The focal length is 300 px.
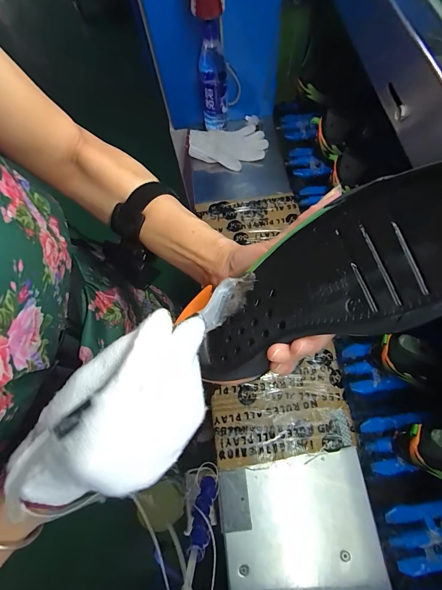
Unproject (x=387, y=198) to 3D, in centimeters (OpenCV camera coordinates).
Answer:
(10.0, -5.8, 18.0)

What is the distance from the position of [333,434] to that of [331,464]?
0.048 metres

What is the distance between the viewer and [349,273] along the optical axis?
0.639 ft

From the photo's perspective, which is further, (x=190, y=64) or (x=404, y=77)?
(x=190, y=64)

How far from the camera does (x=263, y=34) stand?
772mm

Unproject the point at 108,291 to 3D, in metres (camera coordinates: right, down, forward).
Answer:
(-0.136, -0.003, 0.377)

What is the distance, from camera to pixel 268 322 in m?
0.228

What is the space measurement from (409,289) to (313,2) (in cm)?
80.9

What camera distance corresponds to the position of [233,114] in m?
0.855

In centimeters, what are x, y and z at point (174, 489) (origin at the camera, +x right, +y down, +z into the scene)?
(-7.9, 33.6, 50.7)

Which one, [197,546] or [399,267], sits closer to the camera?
[399,267]

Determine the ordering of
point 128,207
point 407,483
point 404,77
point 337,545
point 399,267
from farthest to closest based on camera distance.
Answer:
1. point 407,483
2. point 337,545
3. point 404,77
4. point 128,207
5. point 399,267

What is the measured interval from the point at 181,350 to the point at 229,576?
446mm

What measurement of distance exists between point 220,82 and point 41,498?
835 millimetres

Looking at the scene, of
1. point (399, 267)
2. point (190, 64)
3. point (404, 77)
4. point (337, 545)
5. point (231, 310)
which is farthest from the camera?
point (190, 64)

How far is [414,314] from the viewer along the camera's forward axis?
14.6 centimetres

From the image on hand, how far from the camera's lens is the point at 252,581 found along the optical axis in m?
0.428

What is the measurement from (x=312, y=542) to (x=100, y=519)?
0.644m

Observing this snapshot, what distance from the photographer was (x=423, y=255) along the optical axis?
0.536 feet

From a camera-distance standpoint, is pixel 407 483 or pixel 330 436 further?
pixel 407 483

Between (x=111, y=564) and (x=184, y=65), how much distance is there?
1.377 metres

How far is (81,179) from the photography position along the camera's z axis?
32.9cm

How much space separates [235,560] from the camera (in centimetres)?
43.5
